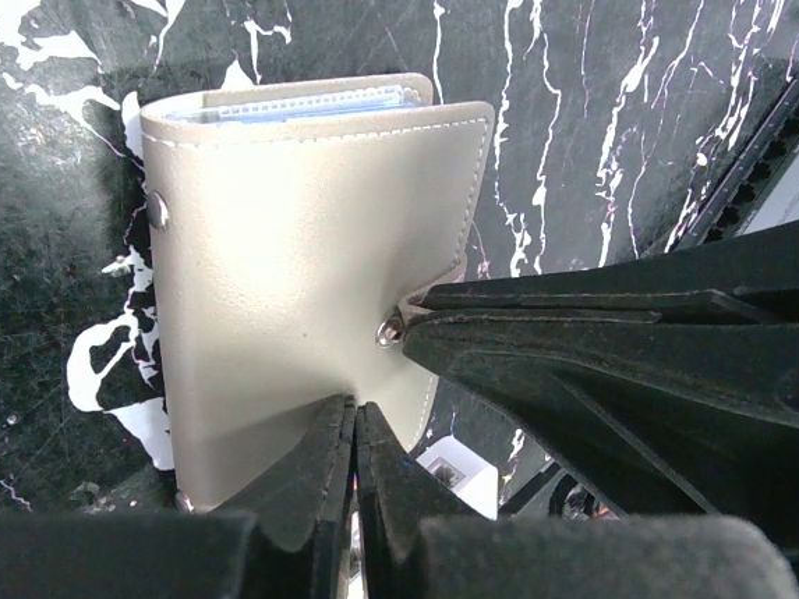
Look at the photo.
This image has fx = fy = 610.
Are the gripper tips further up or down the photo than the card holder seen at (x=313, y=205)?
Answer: Down.
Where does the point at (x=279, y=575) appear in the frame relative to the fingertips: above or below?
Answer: Below.
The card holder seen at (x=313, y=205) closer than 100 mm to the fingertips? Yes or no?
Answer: Yes.
